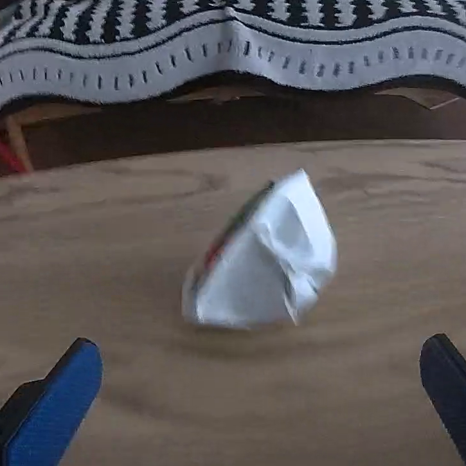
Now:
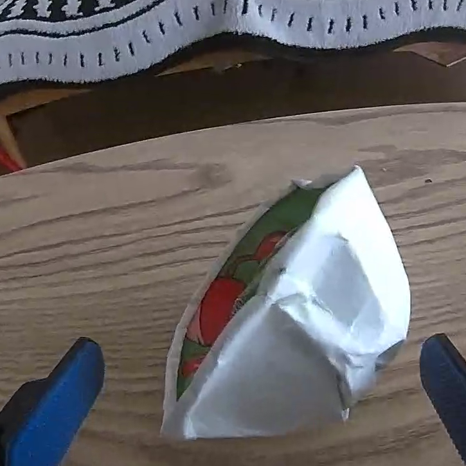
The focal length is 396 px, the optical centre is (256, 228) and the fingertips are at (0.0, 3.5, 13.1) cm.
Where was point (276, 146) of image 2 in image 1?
[263, 170]
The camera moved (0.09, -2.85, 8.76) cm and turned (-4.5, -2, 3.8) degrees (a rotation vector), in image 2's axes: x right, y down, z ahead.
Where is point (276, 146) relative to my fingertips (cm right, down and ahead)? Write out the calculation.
In image 1: (263, 170)
Lens distortion: small
With the camera's turn undone = (263, 170) rotated by (4.5, 2, -3.8) degrees = (272, 137)
Parallax in y = 137 - 146 = -9 px, too small to triangulate
Depth by eye ≈ 21.6 cm
Right of the camera = (x - centre x) · depth / focal length = (276 - 256) · 21.6 / 396 = 1.1 cm
Down from the camera = (y - centre y) · depth / focal length = (146 - 228) · 21.6 / 396 = -4.5 cm
Offset = (right, down, depth) - fingertips = (1.1, -4.5, 21.6) - (0.0, 3.5, 13.1) = (1.1, -8.0, 8.5) cm
Is that point where the fingertips would close? no
